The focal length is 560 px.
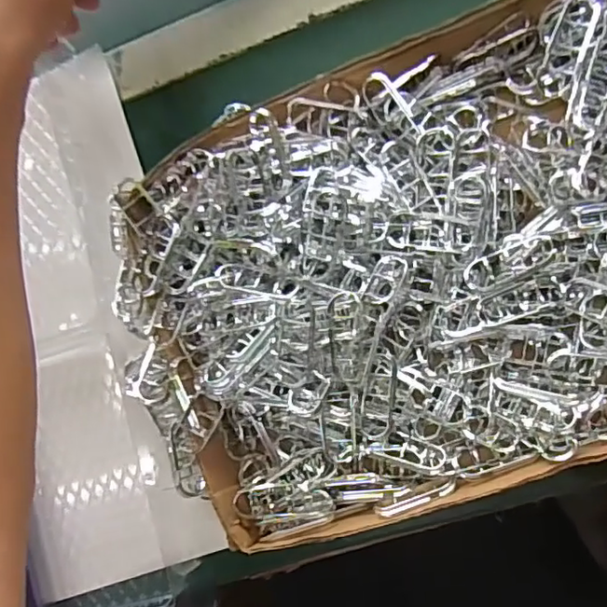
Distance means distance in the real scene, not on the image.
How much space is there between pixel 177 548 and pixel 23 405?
157 mm

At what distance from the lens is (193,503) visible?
1.267 feet

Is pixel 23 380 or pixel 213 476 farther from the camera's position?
pixel 213 476

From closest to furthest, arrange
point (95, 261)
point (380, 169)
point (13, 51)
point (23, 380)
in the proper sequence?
point (23, 380)
point (13, 51)
point (380, 169)
point (95, 261)

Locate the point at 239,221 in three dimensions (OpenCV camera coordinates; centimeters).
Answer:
(-3.7, -4.5, 36.7)

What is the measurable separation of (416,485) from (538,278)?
144mm

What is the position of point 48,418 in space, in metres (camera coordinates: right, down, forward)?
(-0.185, 0.090, 0.427)

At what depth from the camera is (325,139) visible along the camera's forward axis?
0.366 metres

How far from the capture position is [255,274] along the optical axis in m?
0.355

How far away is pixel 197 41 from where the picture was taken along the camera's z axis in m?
0.454

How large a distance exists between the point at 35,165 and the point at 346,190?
0.243 m

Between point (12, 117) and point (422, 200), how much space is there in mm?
223

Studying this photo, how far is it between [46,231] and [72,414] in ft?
0.436

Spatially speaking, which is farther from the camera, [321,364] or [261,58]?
[261,58]

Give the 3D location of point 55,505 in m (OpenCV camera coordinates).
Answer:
(-0.181, 0.154, 0.416)

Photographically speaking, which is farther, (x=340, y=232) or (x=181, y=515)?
(x=181, y=515)

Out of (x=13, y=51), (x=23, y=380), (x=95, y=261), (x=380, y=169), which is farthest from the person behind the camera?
(x=95, y=261)

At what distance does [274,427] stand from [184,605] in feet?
0.440

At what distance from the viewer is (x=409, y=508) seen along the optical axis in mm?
308

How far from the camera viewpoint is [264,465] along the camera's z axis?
13.77 inches

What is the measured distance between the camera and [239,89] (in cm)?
44.9

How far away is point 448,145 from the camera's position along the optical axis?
0.361 metres

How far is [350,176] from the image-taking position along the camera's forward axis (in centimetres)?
36.1
